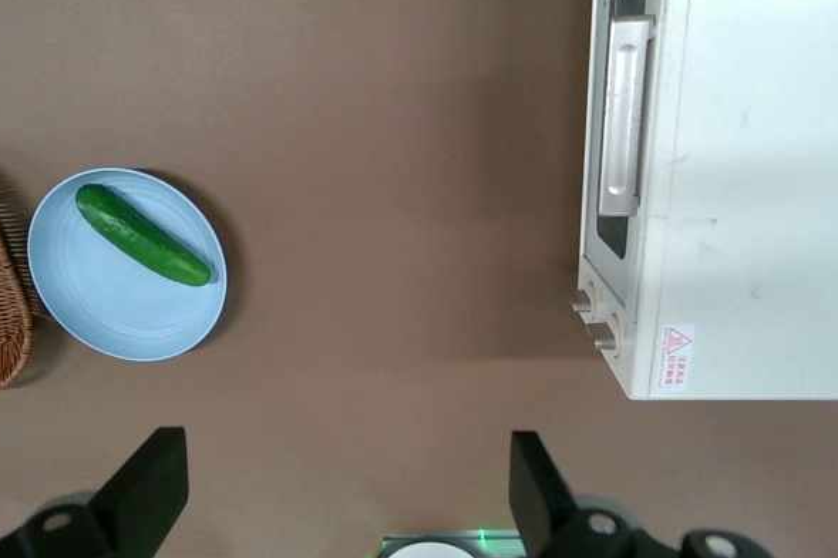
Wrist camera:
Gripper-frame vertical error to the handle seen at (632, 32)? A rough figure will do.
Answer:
It's 16 cm up in the gripper's frame.
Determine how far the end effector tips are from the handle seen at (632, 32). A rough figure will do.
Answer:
My estimate: 32 cm.
